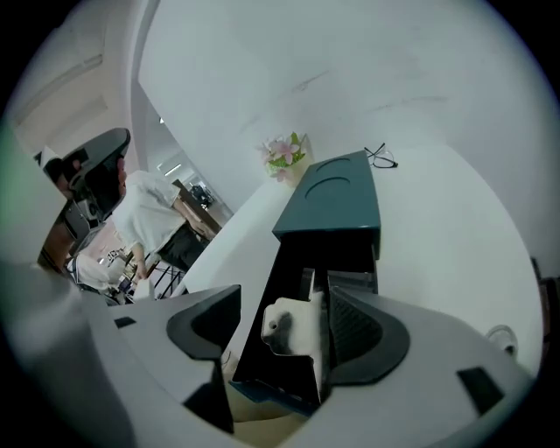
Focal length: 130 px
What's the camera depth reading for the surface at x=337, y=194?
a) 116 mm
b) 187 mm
b
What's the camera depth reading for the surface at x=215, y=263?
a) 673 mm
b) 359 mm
b
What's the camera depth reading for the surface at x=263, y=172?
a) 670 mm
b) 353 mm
a
